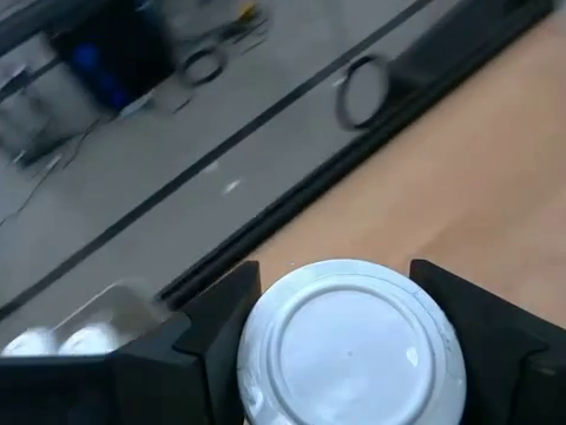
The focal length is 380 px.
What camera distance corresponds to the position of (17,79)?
7.228ft

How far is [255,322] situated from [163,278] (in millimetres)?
1470

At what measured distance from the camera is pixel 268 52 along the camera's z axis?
2.084 meters

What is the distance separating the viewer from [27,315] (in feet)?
5.151

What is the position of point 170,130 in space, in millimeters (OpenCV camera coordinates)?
(-569, -415, 1961)

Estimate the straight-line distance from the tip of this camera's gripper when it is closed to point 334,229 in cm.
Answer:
27.1

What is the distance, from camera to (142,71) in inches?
82.73

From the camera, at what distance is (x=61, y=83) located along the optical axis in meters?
2.566

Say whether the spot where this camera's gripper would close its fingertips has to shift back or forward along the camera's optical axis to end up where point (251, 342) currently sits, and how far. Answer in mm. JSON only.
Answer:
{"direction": "back", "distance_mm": 28}

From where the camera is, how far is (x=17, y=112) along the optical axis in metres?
2.498

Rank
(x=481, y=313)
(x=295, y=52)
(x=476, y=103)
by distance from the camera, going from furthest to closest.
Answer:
1. (x=295, y=52)
2. (x=476, y=103)
3. (x=481, y=313)

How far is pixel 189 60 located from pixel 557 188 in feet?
7.456

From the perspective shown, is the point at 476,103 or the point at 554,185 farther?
the point at 476,103

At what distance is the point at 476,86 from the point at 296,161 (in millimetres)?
1171

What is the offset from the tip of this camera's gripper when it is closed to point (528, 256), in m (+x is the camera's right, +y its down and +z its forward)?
(0.190, 0.017, 0.198)

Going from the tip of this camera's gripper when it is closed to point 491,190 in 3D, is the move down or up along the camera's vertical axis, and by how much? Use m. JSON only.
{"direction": "up", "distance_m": 0.041}

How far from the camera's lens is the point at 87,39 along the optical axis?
1873 mm

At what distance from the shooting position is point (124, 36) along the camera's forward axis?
1.961 meters

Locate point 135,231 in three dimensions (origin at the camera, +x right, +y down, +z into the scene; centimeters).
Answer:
(-62.8, 8.3, 164.5)

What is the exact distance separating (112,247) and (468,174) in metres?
1.567

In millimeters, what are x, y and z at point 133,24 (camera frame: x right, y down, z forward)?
(-754, -952, 1959)

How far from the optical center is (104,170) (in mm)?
1948

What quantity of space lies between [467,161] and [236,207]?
4.020 feet

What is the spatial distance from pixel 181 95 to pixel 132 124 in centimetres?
30.6

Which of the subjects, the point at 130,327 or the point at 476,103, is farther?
the point at 476,103

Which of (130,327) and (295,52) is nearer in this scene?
(130,327)

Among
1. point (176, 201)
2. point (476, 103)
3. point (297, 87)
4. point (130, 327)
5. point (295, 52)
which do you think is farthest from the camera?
point (295, 52)
